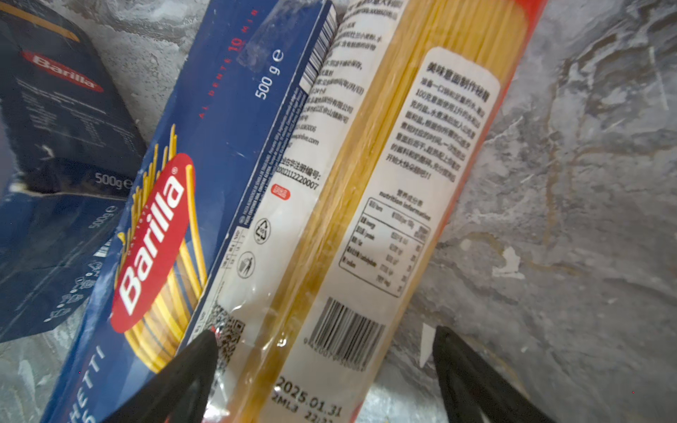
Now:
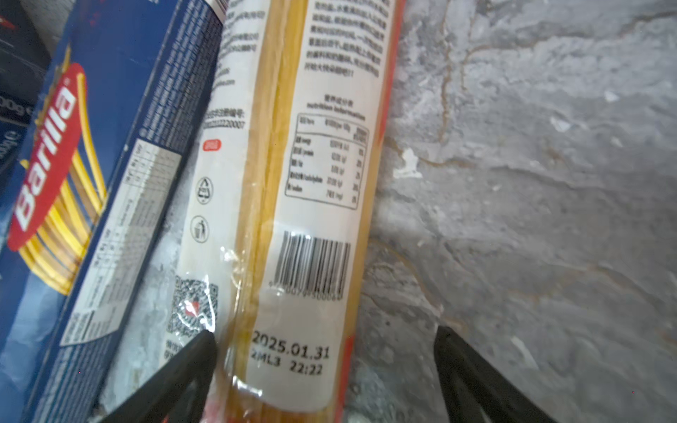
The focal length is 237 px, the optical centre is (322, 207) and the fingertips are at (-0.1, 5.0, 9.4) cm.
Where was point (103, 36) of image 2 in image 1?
[212, 128]
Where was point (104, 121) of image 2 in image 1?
[208, 209]
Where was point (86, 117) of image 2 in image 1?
[193, 207]
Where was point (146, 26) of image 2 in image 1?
[253, 120]
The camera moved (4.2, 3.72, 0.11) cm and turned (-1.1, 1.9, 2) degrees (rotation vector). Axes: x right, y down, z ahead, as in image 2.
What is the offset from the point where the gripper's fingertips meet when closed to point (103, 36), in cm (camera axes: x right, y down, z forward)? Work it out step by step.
Match in image 1: (212, 128)
Lens distortion: small
Corrected for the turn = (212, 128) rotated by (1.1, -1.9, -2) degrees = (199, 126)
Shift in x = 199 − 103 = 96 px
Pixels from centre = 199 − 322 = -123 px
Depth = (focal length × move right − pixels from centre × move ahead) / shift = (237 × 4.2 − (-123) × 0.11) / 96 = (995.4 − (-13.53)) / 96 = 1008.93 / 96 = 10.5 cm
Right of the camera ≈ -9.8 cm
Down from the camera ≈ -7.1 cm
Offset = (right, down, depth) − fingertips = (-9.8, -7.1, 10.5) − (-0.1, 5.0, 9.4) = (-9.7, -12.1, 1.1) cm
Between the fingers? no
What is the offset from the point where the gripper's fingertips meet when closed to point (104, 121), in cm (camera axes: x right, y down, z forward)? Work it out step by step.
Match in image 1: (208, 209)
Lens distortion: small
Corrected for the turn = (208, 209) rotated by (1.1, -1.9, -2) degrees = (198, 209)
Shift in x = 198 − 104 = 94 px
Pixels from centre = 198 − 322 = -124 px
Depth = (focal length × move right − pixels from centre × move ahead) / shift = (237 × 4.2 − (-124) × 0.11) / 94 = (995.4 − (-13.64)) / 94 = 1009.04 / 94 = 10.7 cm
Right of the camera ≈ -9.9 cm
Down from the camera ≈ -3.7 cm
Offset = (right, down, depth) − fingertips = (-9.9, -3.7, 10.7) − (-0.1, 5.0, 9.4) = (-9.8, -8.7, 1.3) cm
Between the fingers? no
